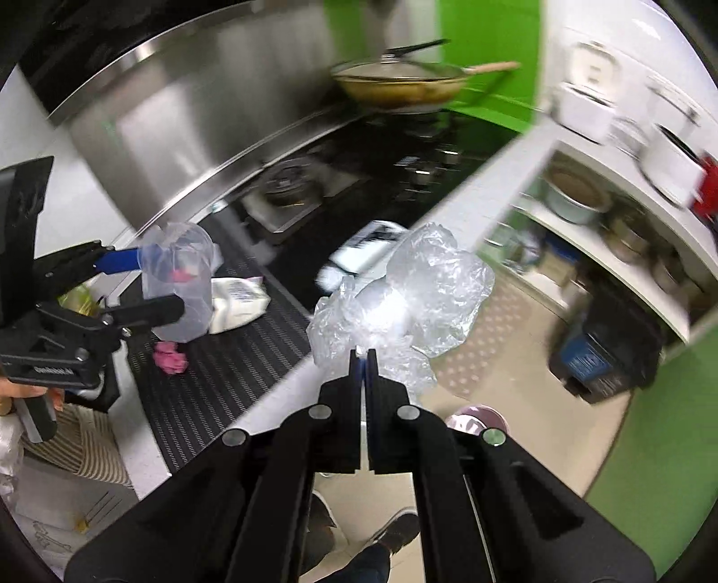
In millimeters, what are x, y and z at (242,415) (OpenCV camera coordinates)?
(-143, 153, 291)

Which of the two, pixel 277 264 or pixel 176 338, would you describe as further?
pixel 277 264

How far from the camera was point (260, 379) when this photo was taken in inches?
12.42

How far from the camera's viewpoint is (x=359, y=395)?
9.1cm

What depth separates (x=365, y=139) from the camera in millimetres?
605

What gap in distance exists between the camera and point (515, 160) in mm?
504

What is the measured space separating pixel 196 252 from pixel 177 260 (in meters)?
0.018

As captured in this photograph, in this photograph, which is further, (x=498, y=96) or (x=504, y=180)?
(x=498, y=96)

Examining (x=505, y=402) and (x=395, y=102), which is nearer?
(x=395, y=102)

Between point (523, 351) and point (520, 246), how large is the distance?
0.458m

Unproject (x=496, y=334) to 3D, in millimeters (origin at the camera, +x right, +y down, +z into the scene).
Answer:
(605, 194, 1097)

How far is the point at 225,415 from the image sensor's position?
11.49 inches

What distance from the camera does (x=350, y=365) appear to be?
0.110 m

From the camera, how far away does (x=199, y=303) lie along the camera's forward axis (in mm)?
146

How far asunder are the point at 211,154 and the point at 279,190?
9.82 inches

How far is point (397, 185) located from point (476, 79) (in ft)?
1.982

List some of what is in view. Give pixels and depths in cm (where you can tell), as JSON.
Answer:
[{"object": "pink crumpled scrap", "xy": [171, 359], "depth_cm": 31.1}, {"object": "white packet", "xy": [238, 305], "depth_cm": 36.9}, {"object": "black ribbed mat", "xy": [234, 372], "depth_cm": 32.4}, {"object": "black-and-white wrapper", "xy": [368, 251], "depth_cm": 39.5}, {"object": "crumpled clear plastic bag", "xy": [413, 287]}]

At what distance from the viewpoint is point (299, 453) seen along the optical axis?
0.061 metres
